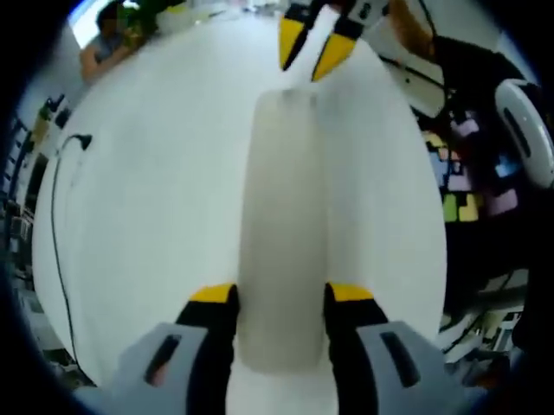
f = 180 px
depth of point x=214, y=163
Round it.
16cm

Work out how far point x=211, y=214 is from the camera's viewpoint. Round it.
15cm

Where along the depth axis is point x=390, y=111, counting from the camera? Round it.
19cm

